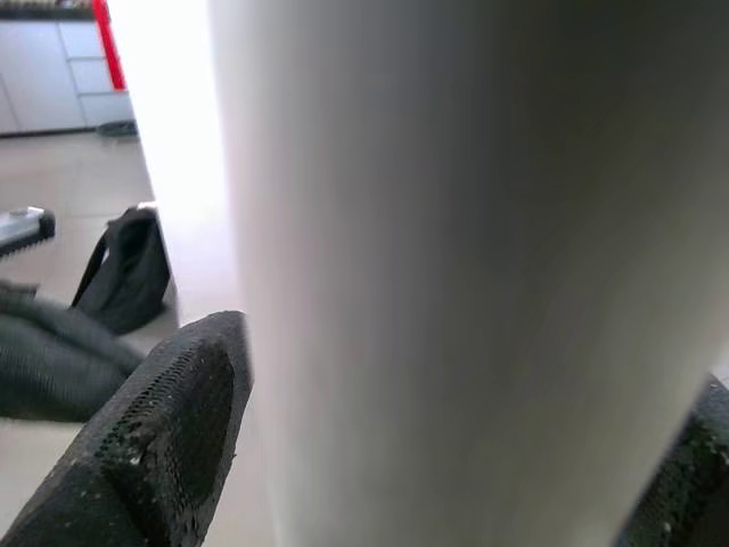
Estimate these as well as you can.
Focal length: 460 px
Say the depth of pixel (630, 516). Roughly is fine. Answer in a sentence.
It's roughly 0.07 meters from the lens.
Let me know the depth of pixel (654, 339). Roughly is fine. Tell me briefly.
Close to 0.06 meters.
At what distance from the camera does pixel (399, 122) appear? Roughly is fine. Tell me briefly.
0.05 meters.
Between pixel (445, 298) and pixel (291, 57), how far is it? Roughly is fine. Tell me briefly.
Around 0.04 meters, point to point.
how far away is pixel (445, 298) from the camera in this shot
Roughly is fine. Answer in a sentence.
I'd estimate 0.05 meters.
